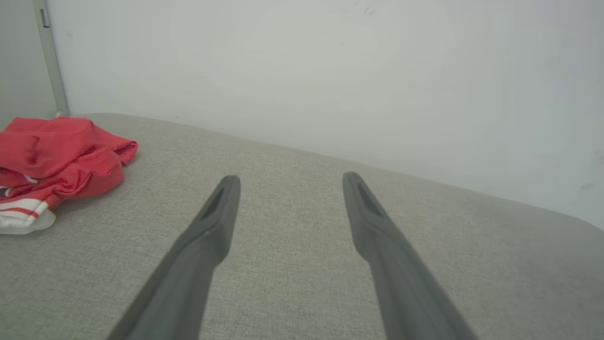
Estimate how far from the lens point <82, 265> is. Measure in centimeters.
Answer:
21.3cm
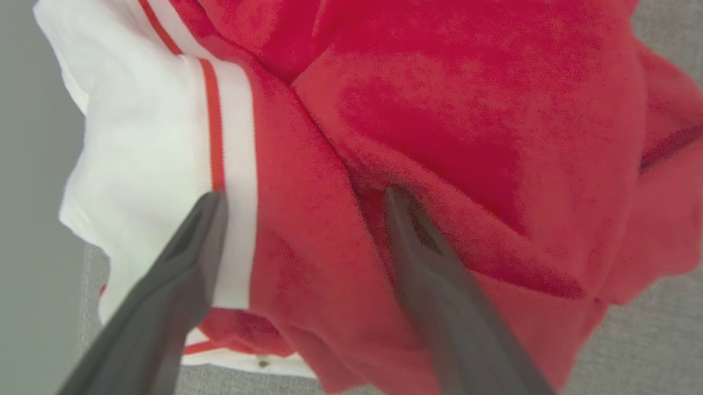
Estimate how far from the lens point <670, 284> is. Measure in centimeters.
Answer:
13.9cm
